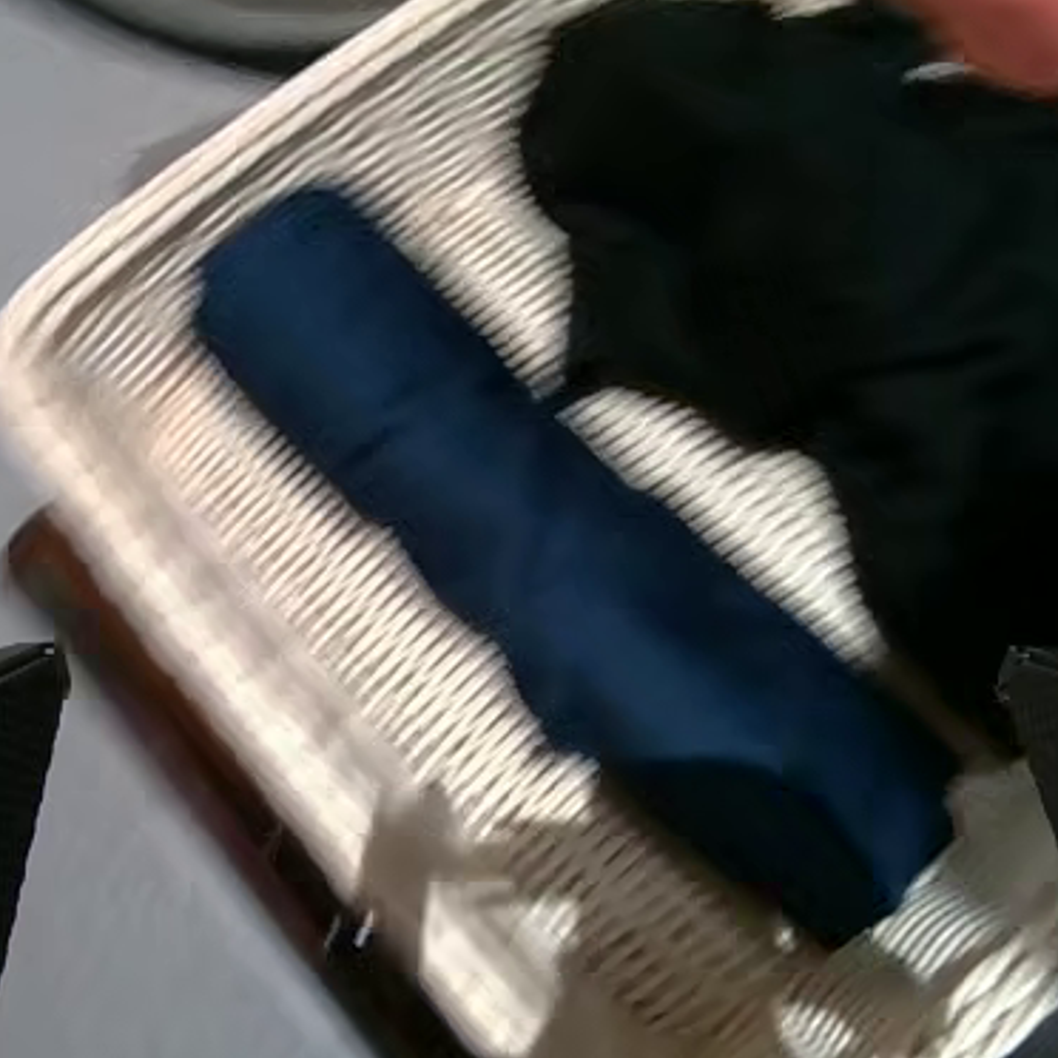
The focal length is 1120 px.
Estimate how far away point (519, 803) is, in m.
0.31
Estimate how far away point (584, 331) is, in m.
0.34
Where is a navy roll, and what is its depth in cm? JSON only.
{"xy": [590, 590], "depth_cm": 27.6}
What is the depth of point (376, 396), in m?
0.30
